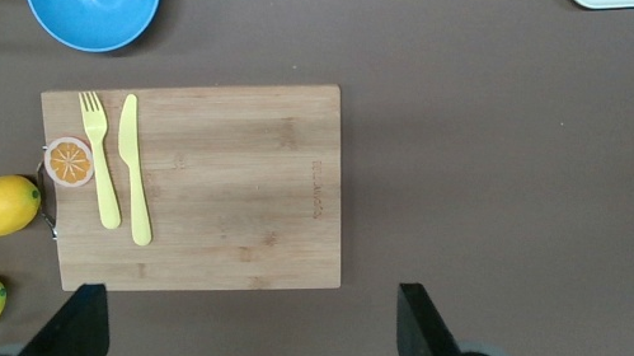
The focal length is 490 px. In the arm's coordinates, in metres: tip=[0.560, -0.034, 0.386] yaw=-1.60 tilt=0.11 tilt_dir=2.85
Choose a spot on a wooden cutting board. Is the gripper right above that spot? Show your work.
Wooden cutting board: at (243, 160)
Going straight down, the gripper lands at: (285, 98)
Gap right in the picture ~ -0.048 m
Gap up in the picture ~ -0.069 m
Picture right, in the arm's axes = (cos(yaw), sin(yaw)) = (cos(-1.60), sin(-1.60)) = (-0.029, -1.000)
Picture up, in the arm's axes = (-sin(yaw), cos(yaw)) = (1.000, -0.029)
Move = gap right * picture right + gap up * picture up = -0.048 * (-0.029, -1.000) + (-0.069) * (1.000, -0.029) = (-0.068, 0.050) m
New position = tip + move = (0.560, -0.034) + (-0.068, 0.050) = (0.492, 0.016) m
Length of the move = sqrt((-0.068)**2 + 0.050**2) = 0.084 m
Lined up (within 0.02 m)? 0.084 >= 0.02, so no
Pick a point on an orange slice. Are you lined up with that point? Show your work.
Orange slice: at (67, 159)
Going straight down, the gripper lands at: (285, 98)
Gap right in the picture ~ -0.243 m
Gap up in the picture ~ -0.064 m
Picture right, in the arm's axes = (cos(yaw), sin(yaw)) = (cos(-1.60), sin(-1.60)) = (-0.029, -1.000)
Picture up, in the arm's axes = (-sin(yaw), cos(yaw)) = (1.000, -0.029)
Move = gap right * picture right + gap up * picture up = -0.243 * (-0.029, -1.000) + (-0.064) * (1.000, -0.029) = (-0.057, 0.245) m
New position = tip + move = (0.560, -0.034) + (-0.057, 0.245) = (0.503, 0.211) m
Length of the move = sqrt((-0.057)**2 + 0.245**2) = 0.252 m
Lined up (within 0.02 m)? 0.252 >= 0.02, so no
